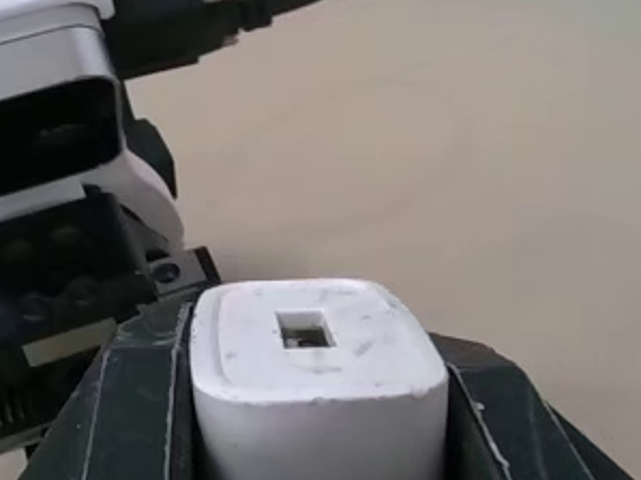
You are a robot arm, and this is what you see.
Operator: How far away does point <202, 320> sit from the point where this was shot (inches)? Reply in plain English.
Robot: The picture puts point <202, 320> at a depth of 3.2 in.
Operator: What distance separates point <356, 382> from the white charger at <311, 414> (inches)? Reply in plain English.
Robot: Going straight from point <356, 382> to the white charger at <311, 414> covers 0.2 in.
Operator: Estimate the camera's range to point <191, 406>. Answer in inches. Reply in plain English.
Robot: From the lens, point <191, 406> is about 2.8 in away.
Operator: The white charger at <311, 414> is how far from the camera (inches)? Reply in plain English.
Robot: In camera coordinates, the white charger at <311, 414> has a depth of 2.7 in.
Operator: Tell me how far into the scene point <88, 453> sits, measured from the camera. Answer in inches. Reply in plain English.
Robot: Measured from the camera, point <88, 453> is 2.5 in away.
